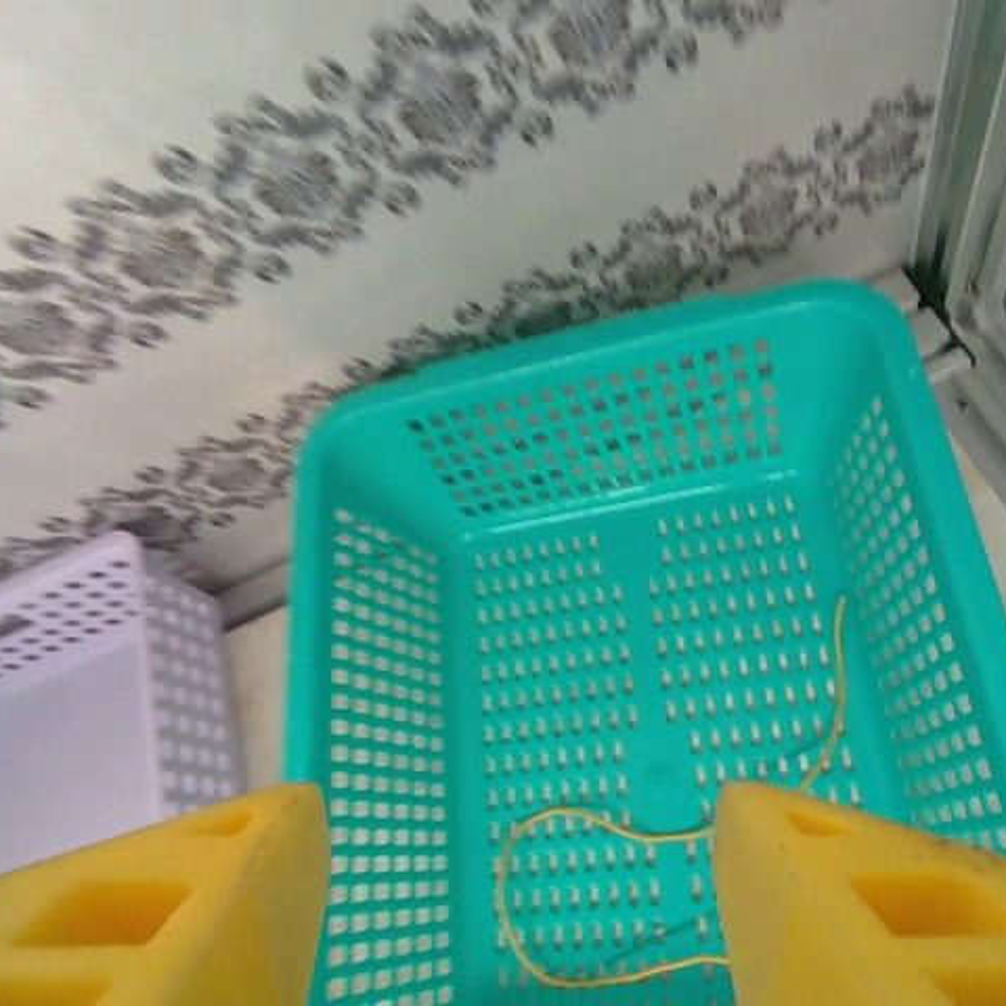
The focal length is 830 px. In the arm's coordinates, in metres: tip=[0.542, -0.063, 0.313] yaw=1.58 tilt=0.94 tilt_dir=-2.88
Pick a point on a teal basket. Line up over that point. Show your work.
Teal basket: at (369, 629)
Spot straight below the gripper: (742, 882)
Offset right in the picture ≈ -0.145 m
Offset up in the picture ≈ 0.104 m
Picture right, in the arm's axes = (cos(yaw), sin(yaw)) = (cos(1.58), sin(1.58)) = (-0.009, 1.000)
Picture up, in the arm's axes = (-sin(yaw), cos(yaw)) = (-1.000, -0.009)
Move = offset right * picture right + offset up * picture up = -0.145 * (-0.009, 1.000) + 0.104 * (-1.000, -0.009) = (-0.103, -0.146) m
Target = tip + move = (0.542, -0.063) + (-0.103, -0.146) = (0.439, -0.209) m
Length of the move = sqrt((-0.103)^2 + (-0.146)^2) = 0.179 m
Lined up already (within 0.02 m)? 0.179 >= 0.02, so no
